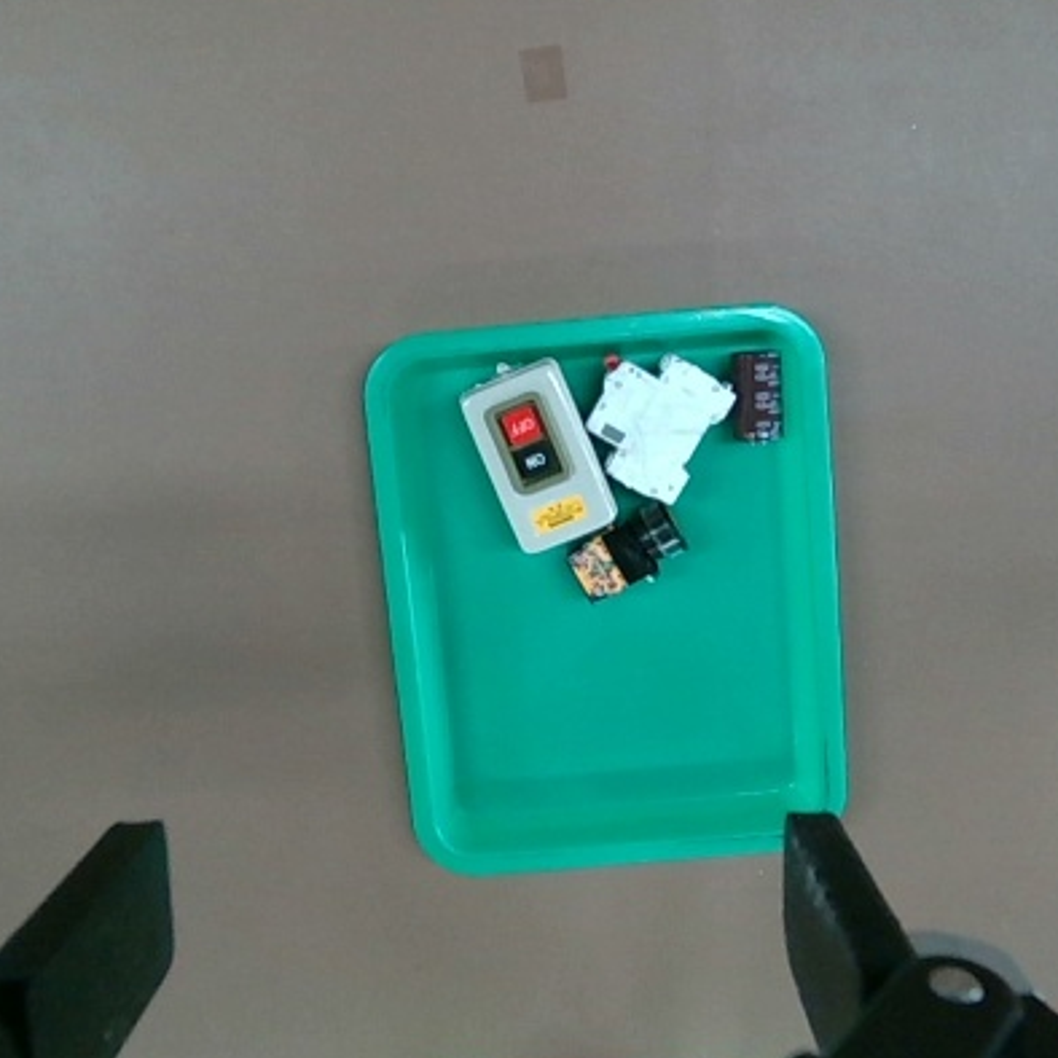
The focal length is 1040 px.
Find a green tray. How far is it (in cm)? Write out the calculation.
Position in the image: (608, 823)
Endpoints: (590, 322), (633, 860)
Apparent size = √((633 - 590)² + (860 - 322)²) = 540 px
True size ≈ 32.8 cm
Depth = focal length × true size / apparent size = 1040 × 32.8 / 540 = 63.2 cm
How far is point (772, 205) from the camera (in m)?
0.602
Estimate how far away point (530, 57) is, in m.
0.590
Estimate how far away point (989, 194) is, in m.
0.600
